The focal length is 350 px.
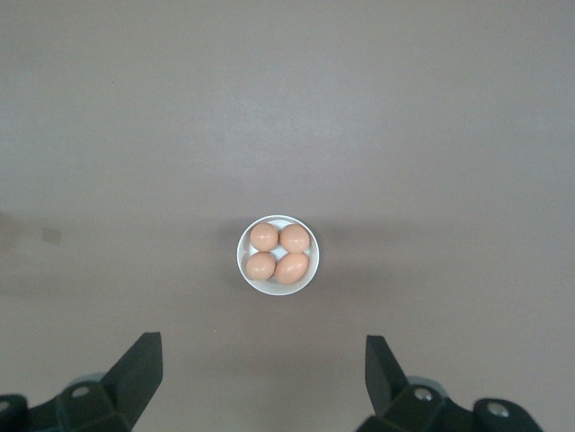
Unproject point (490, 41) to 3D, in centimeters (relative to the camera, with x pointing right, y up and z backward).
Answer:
(29.3, 25.7, -50.4)

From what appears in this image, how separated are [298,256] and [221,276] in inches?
5.46

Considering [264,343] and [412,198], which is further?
[264,343]

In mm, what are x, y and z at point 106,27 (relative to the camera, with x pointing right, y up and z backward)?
(-271, 281, -509)

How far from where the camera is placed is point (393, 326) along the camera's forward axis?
56.3 cm

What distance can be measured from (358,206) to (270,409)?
37.1 centimetres

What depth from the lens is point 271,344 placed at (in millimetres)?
570

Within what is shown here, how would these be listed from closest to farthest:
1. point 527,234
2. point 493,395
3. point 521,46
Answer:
1. point 521,46
2. point 527,234
3. point 493,395

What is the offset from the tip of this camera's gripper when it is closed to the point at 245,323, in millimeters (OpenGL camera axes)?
(-61, -113, -403)

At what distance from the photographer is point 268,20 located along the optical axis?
19.85 inches

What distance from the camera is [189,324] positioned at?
22.35 inches

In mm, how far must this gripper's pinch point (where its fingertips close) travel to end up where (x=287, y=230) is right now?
341

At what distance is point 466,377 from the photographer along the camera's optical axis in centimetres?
57.4

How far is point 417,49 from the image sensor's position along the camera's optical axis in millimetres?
506

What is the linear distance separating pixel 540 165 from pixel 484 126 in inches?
4.19

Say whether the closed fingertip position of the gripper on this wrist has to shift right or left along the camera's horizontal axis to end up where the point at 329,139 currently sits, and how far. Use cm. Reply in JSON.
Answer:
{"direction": "right", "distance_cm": 7.1}

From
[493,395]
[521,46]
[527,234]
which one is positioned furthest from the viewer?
[493,395]

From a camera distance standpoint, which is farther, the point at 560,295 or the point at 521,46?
the point at 560,295

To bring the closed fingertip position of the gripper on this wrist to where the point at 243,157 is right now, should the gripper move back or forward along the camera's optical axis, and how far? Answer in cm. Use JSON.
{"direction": "forward", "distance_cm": 36.7}

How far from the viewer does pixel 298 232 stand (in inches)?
19.45

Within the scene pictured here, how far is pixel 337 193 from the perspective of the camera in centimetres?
53.6

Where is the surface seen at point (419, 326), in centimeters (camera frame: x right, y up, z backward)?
(21.0, -17.7, -56.3)

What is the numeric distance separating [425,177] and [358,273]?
0.592ft

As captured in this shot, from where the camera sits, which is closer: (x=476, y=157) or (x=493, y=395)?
(x=476, y=157)

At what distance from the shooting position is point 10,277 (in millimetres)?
561

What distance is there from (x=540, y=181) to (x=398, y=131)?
234mm

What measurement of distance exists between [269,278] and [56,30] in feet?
1.59
